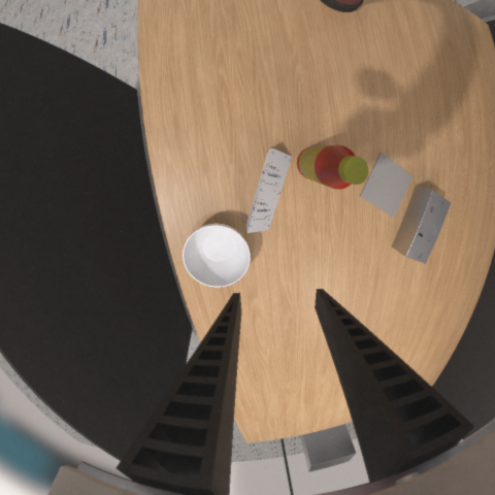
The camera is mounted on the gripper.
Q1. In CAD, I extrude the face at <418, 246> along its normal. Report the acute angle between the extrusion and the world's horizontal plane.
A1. 90 deg

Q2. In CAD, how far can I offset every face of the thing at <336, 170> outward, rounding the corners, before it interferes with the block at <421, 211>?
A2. 8 inches

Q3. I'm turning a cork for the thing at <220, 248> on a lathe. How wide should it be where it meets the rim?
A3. 4 inches

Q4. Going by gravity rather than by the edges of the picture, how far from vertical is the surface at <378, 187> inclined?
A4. 90 deg

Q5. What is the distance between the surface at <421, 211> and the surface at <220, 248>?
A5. 15 inches

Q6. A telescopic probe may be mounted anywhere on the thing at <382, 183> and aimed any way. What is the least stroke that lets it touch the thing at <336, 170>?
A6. 3 inches

